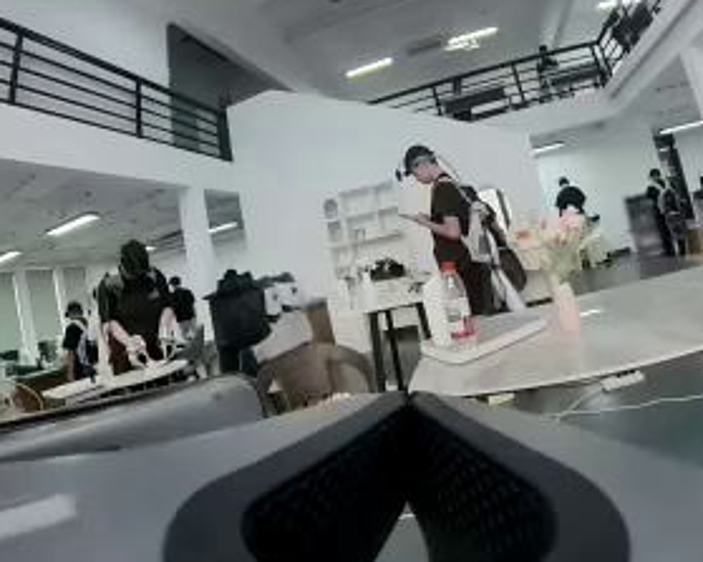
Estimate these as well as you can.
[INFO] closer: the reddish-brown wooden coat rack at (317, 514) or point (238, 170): no reddish-brown wooden coat rack visible
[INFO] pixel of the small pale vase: (565, 303)
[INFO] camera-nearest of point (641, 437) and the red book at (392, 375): can't see any red book
